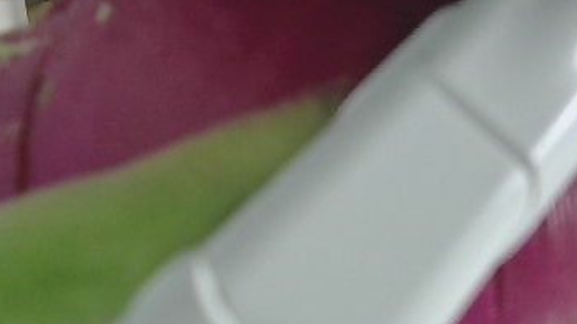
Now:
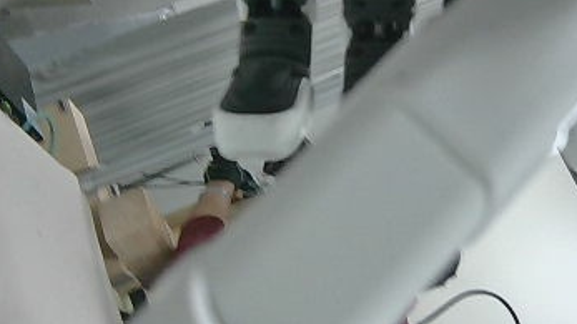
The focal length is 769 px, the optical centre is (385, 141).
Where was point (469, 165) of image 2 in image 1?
moved
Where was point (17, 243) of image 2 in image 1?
out of view
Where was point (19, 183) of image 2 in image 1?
out of view
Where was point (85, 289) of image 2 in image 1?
out of view
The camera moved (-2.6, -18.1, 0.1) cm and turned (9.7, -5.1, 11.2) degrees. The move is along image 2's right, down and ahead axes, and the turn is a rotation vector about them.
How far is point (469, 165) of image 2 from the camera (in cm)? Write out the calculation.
In image 1: it moved, so can't triangulate
Estimated depth: about 8.5 cm
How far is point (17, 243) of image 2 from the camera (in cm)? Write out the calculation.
In image 1: out of view, so can't triangulate
Estimated depth: about 102.8 cm
